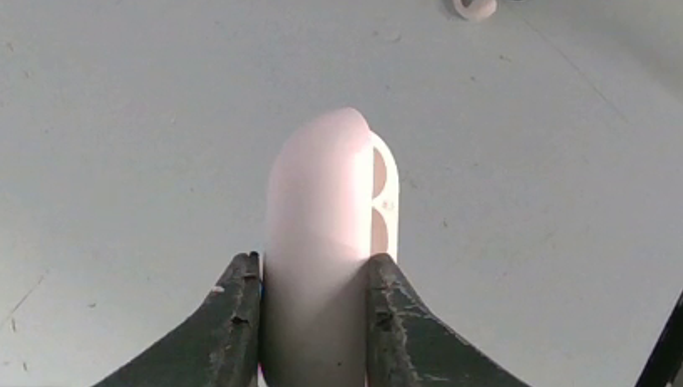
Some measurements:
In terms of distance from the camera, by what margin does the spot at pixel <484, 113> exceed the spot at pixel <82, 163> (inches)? Approx. 3.2 inches.
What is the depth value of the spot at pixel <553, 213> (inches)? Approx. 17.0 inches.
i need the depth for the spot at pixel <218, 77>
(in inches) Approx. 14.4 inches.
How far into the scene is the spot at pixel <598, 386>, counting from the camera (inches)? Approx. 16.9 inches.
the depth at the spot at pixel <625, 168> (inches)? Approx. 17.8 inches.
